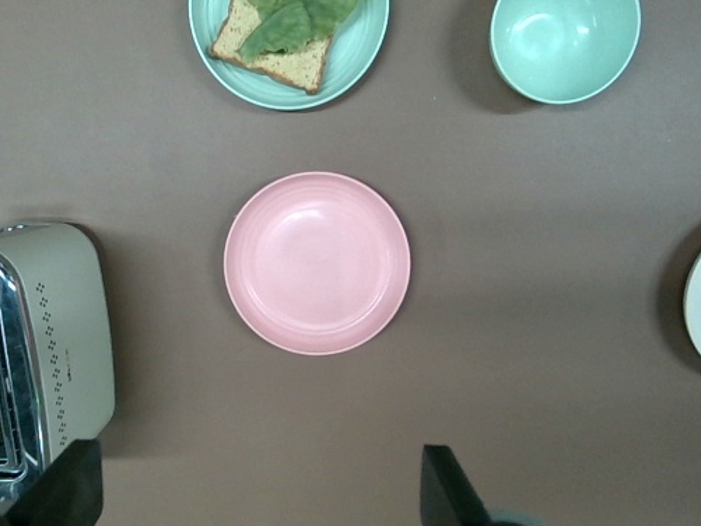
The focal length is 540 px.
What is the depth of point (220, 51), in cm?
54.5
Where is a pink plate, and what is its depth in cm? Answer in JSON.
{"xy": [318, 263], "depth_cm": 60.2}
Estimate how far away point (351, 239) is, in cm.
59.5
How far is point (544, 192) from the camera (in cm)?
57.6
